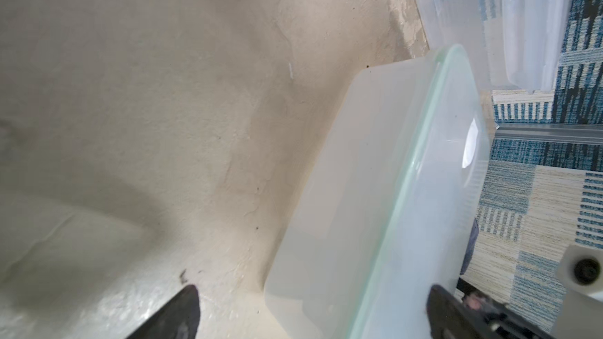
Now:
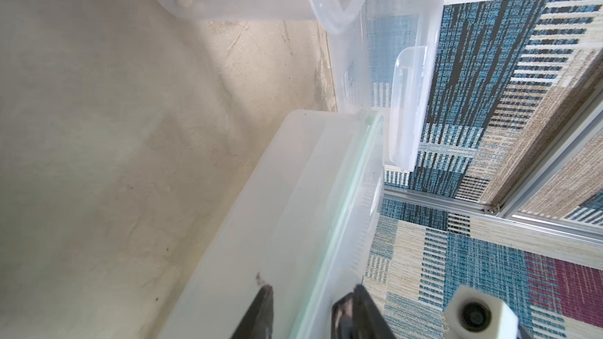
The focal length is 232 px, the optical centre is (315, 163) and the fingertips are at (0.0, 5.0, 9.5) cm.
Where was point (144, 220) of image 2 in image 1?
[234, 164]
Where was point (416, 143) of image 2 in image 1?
[553, 53]
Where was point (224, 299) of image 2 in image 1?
[319, 241]
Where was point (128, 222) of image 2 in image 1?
[223, 165]
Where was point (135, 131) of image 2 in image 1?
[212, 89]
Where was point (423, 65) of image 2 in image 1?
out of view
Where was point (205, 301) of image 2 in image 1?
[303, 238]
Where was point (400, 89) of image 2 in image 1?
out of view
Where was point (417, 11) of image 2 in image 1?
out of view
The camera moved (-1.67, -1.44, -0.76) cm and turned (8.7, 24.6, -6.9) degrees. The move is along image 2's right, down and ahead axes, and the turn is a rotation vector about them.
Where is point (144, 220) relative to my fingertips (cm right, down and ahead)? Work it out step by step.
Match in image 1: (234, 164)
Lens distortion: small
Without the rotation = (234, 164) rotated by (-8.7, -24.6, 6.9) degrees = (89, 186)
Parallax in x = 89 - 144 = -55 px
Pixels from centre = 89 - 315 = -226 px
Depth = (focal length * move right - pixels from centre * move ahead) / parallax = (232 * (-1.67) - (-226) * (-0.76)) / (-55) = (-387.44 - 171.76) / (-55) = -559.2 / (-55) = 10.2 cm
Right of the camera = (x - centre x) * depth / focal length = (144 - 315) * 10.2 / 232 = -7.5 cm
Down from the camera = (y - centre y) * depth / focal length = (220 - 163) * 10.2 / 232 = 2.5 cm
From the fingertips = (right, down, depth) - fingertips = (-7.5, 2.5, 10.2) - (0.0, 5.0, 9.5) = (-7.5, -2.5, 0.7) cm
Would the fingertips close on that exact spot? no
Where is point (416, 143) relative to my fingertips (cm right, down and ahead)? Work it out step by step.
Match in image 1: (553, 53)
Lens distortion: small, but non-square pixels can throw off triangulation
Depth by eye ~ 28.7 cm
Right of the camera ~ 12.5 cm
Down from the camera ~ -2.3 cm
From the fingertips = (right, down, depth) - fingertips = (12.5, -2.3, 28.7) - (0.0, 5.0, 9.5) = (12.5, -7.3, 19.2) cm
Would the fingertips close on that exact spot? no
